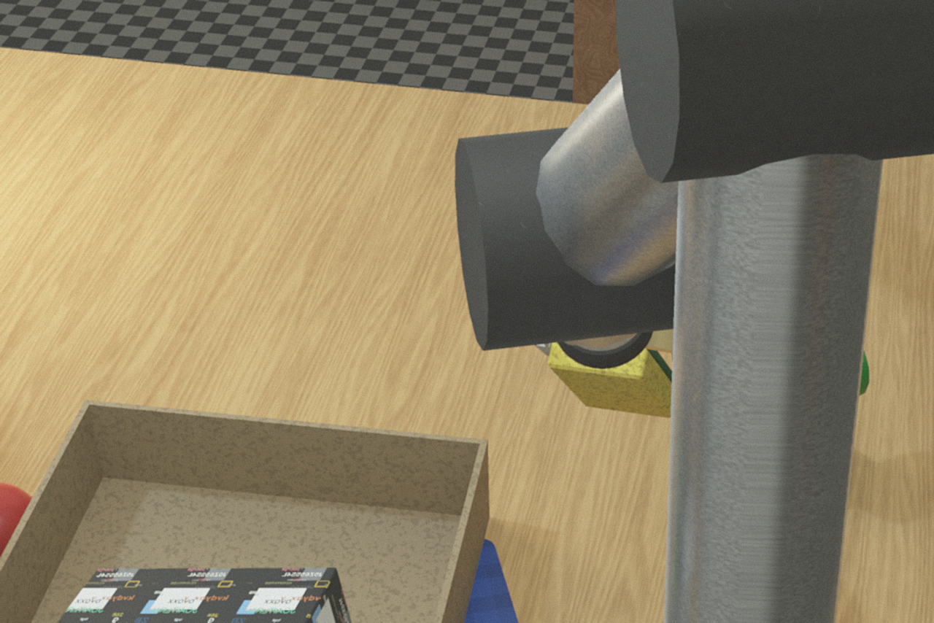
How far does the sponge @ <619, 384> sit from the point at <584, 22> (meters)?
1.78
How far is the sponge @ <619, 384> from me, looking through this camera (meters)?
1.16
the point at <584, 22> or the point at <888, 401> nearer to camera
point at <888, 401>
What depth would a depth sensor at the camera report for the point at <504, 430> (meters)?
1.41
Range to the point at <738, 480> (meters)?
0.79
